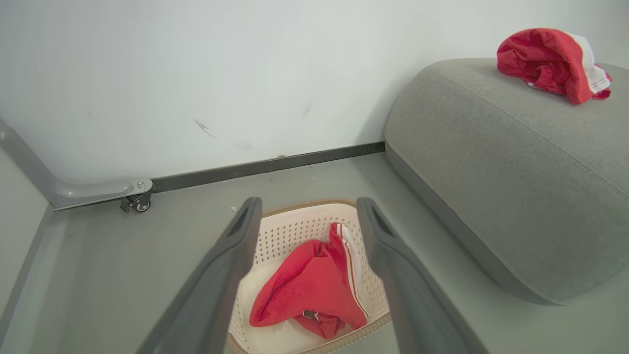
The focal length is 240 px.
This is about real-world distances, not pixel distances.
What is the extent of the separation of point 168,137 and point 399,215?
625 millimetres

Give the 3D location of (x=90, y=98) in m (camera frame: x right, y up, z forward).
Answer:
(-0.428, 0.138, 0.441)

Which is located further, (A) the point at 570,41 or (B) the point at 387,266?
(A) the point at 570,41

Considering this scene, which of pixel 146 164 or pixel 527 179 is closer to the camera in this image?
pixel 527 179

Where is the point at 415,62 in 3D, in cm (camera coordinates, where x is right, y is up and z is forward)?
(28.0, 29.9, 66.2)

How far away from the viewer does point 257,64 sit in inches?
20.46

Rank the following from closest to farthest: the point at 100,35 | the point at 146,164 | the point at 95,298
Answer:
the point at 100,35, the point at 95,298, the point at 146,164

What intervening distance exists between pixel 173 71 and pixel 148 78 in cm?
5.0

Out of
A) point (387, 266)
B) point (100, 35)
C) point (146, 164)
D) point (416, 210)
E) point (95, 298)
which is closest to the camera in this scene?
point (387, 266)

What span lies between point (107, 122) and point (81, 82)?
0.288ft

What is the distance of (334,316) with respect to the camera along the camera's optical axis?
40.1 cm

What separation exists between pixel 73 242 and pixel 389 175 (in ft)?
2.77

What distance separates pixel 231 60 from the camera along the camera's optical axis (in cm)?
49.4

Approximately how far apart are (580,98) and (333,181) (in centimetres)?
56.3

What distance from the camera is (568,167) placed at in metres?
0.36

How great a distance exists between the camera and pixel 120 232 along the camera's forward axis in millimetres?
546

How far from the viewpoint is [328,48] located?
55.2cm

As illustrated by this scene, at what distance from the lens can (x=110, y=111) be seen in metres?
0.47

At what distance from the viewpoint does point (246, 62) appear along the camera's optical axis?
1.671 ft

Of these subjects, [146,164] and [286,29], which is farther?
[146,164]

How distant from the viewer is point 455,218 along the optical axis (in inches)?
22.32

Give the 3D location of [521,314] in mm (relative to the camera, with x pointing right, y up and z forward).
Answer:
(455, -318, 508)

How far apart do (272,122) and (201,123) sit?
171 millimetres
